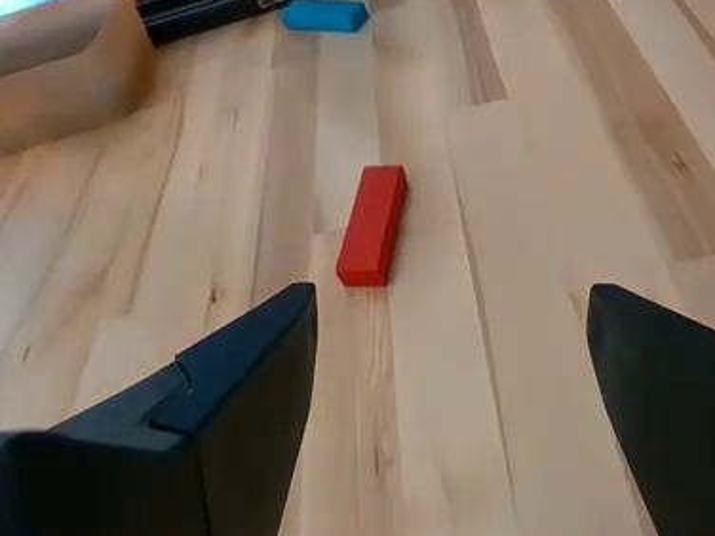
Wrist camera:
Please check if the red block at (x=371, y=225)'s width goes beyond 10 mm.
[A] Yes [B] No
[A]
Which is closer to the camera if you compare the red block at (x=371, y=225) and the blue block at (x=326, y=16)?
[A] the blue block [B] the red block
[B]
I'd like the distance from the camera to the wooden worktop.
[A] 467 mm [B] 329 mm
[B]
